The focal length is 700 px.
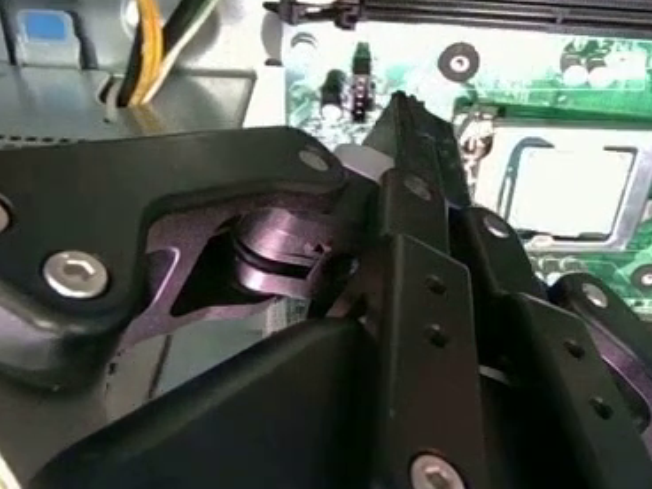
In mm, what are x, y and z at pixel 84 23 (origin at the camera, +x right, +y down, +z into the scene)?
(-71, -65, 204)

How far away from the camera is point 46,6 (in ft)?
0.659

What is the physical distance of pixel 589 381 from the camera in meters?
0.090

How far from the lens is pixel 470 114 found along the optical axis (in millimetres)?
200

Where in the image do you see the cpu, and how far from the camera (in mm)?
(569, 188), 210 mm

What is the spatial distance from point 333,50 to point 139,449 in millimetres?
149

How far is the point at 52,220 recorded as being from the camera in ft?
0.254

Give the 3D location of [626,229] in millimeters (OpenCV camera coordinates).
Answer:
(96, -5, 219)

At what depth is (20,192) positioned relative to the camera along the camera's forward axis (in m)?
0.079

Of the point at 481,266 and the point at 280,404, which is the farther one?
the point at 481,266

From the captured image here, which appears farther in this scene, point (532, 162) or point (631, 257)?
point (631, 257)

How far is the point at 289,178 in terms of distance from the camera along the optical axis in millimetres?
107

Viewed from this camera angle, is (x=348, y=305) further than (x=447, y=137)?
No

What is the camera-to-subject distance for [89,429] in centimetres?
7.2

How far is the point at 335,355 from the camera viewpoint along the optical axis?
0.086m

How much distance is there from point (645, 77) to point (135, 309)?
169 millimetres

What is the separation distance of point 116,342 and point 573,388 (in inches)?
2.13

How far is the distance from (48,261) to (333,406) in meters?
0.034
